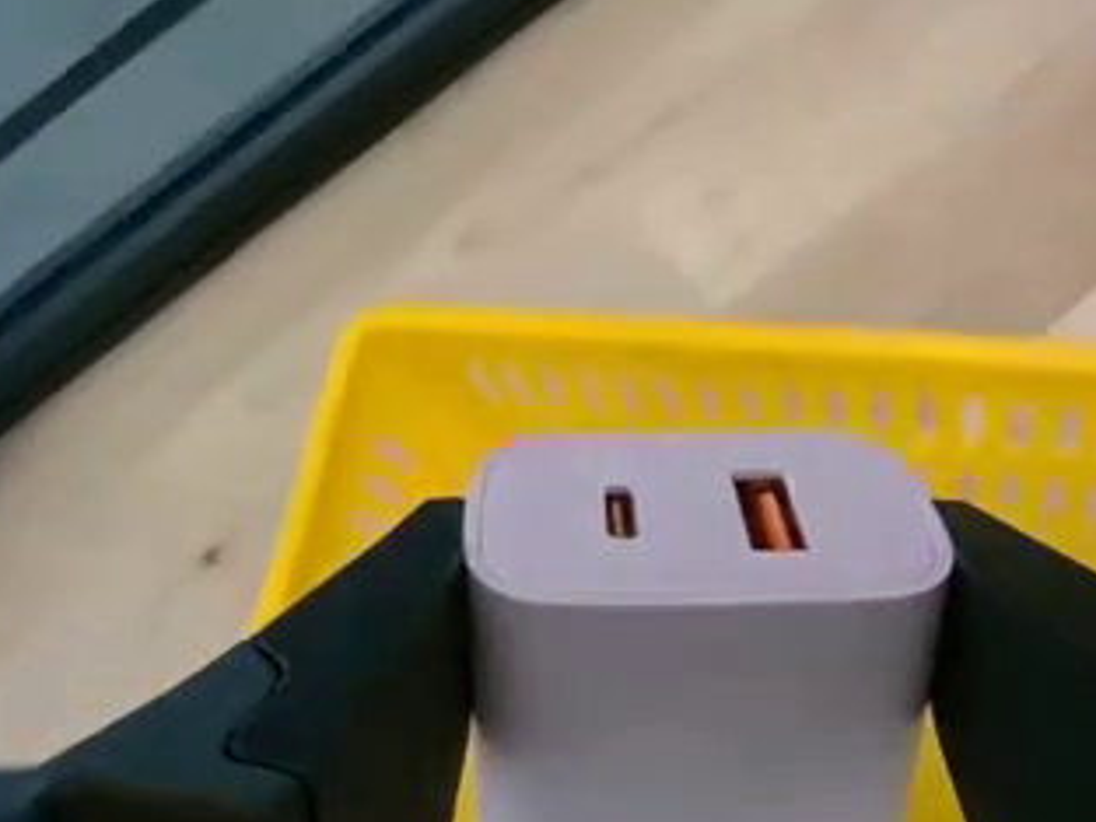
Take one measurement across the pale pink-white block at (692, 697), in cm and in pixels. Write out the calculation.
Physical size ≈ 3.7 cm
Edges: (474, 697), (922, 697)
Apparent size = 922 - 474 = 448 px
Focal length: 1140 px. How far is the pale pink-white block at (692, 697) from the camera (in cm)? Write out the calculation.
Distance = focal length × physical size / apparent size = 1140 × 3.7 / 448 = 9.4 cm
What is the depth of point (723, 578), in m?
0.091
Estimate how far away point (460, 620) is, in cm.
9.1
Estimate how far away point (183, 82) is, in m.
1.510
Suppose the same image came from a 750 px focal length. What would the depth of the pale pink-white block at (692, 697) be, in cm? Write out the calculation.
Distance = focal length × physical size / apparent size = 750 × 3.7 / 448 = 6.2 cm
